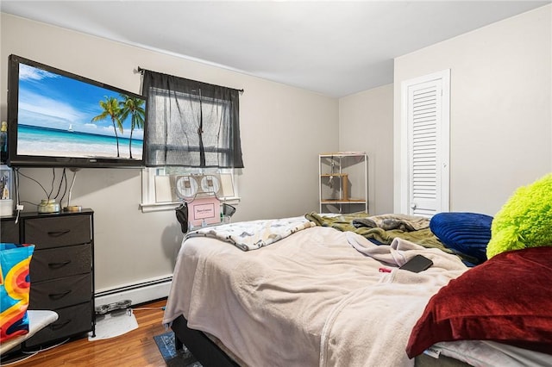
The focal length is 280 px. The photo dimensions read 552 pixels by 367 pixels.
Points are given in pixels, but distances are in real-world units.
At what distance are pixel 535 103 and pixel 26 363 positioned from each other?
4132 mm

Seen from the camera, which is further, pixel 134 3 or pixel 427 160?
pixel 427 160

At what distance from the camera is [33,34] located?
89.7 inches

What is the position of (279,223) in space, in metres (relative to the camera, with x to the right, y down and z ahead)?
(0.02, 0.30, 2.12)

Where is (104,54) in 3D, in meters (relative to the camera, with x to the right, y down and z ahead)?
(-1.59, -1.20, 2.61)

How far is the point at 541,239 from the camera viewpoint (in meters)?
0.77

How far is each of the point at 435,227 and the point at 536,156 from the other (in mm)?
1346

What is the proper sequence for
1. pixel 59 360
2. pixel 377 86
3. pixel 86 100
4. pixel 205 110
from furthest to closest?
pixel 377 86
pixel 205 110
pixel 86 100
pixel 59 360

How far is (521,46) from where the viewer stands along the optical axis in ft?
7.45

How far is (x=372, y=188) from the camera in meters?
4.29

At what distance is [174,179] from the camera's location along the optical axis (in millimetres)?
3043

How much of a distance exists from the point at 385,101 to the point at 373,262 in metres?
3.34

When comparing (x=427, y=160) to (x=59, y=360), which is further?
(x=427, y=160)

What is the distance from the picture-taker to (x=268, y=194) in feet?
12.5

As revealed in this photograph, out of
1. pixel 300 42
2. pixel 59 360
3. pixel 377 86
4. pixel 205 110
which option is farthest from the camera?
pixel 377 86

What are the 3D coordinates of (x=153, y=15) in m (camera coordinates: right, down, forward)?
(-0.97, -1.34, 2.23)

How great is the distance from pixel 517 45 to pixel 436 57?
2.05 ft

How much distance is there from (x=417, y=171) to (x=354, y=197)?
1642 millimetres

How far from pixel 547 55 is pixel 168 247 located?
3.74 meters

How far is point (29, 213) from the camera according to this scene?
2.07 meters

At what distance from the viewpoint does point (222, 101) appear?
130 inches

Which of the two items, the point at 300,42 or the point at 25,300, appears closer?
the point at 25,300

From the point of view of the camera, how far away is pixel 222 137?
3322 mm
